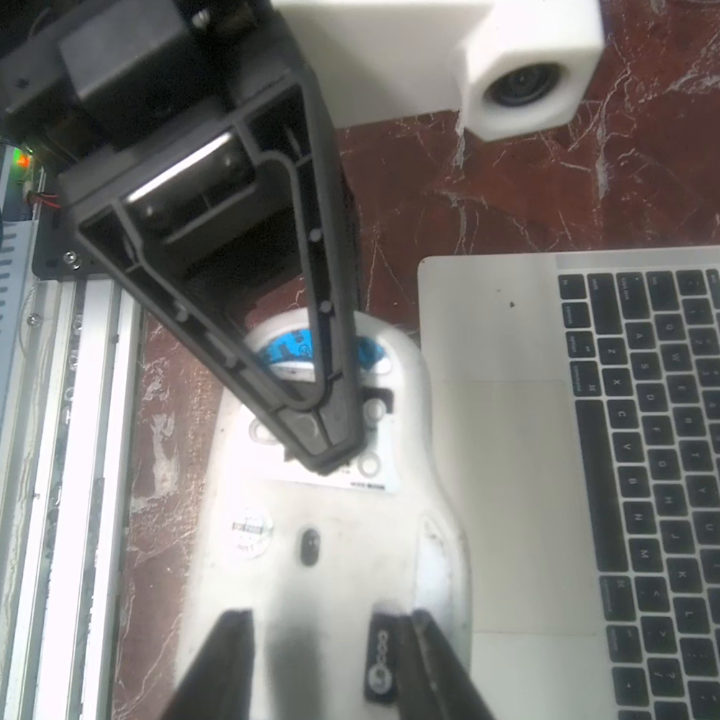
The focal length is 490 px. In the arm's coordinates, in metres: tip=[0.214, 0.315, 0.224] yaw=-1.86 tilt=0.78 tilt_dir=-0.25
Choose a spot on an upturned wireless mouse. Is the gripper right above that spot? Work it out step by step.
Upturned wireless mouse: at (313, 575)
Spot straight below the gripper: (325, 625)
Error right in the picture ≈ -0.003 m
Error up in the picture ≈ 0.009 m
Picture right, in the arm's axes = (cos(yaw), sin(yaw)) = (cos(-1.86), sin(-1.86)) = (-0.285, -0.958)
Picture up, in the arm's axes = (-sin(yaw), cos(yaw)) = (0.958, -0.285)
Move = error right × picture right + error up × picture up = -0.003 × (-0.285, -0.958) + 0.009 × (0.958, -0.285) = (0.009, 0.000) m
New position = tip + move = (0.214, 0.315) + (0.009, 0.000) = (0.223, 0.315) m
Length of the move = √(0.009² + 0.000²) = 0.009 m
Lined up (within 0.02 m)? 0.009 < 0.02, so yes
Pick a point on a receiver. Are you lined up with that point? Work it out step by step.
Receiver: at (380, 668)
Spot straight below the gripper: (325, 625)
Error right in the picture ≈ 0.011 m
Error up in the picture ≈ -0.007 m
Picture right, in the arm's axes = (cos(yaw), sin(yaw)) = (cos(-1.86), sin(-1.86)) = (-0.285, -0.958)
Picture up, in the arm's axes = (-sin(yaw), cos(yaw)) = (0.958, -0.285)
Move = error right × picture right + error up × picture up = 0.011 × (-0.285, -0.958) + (-0.007) × (0.958, -0.285) = (-0.010, -0.009) m
New position = tip + move = (0.214, 0.315) + (-0.010, -0.009) = (0.204, 0.306) m
Length of the move = √((-0.010)² + (-0.009)²) = 0.013 m
Lined up (within 0.02 m)? 0.013 < 0.02, so yes
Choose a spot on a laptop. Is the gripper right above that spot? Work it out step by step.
Laptop: at (501, 321)
Spot straight below the gripper: (325, 625)
Error right in the picture ≈ 0.112 m
Error up in the picture ≈ 0.141 m
Picture right, in the arm's axes = (cos(yaw), sin(yaw)) = (cos(-1.86), sin(-1.86)) = (-0.285, -0.958)
Picture up, in the arm's axes = (-sin(yaw), cos(yaw)) = (0.958, -0.285)
Move = error right × picture right + error up × picture up = 0.112 × (-0.285, -0.958) + 0.141 × (0.958, -0.285) = (0.103, -0.147) m
New position = tip + move = (0.214, 0.315) + (0.103, -0.147) = (0.317, 0.168) m
Length of the move = √(0.103² + (-0.147)²) = 0.179 m
Lined up (within 0.02 m)? 0.179 ≥ 0.02, so no
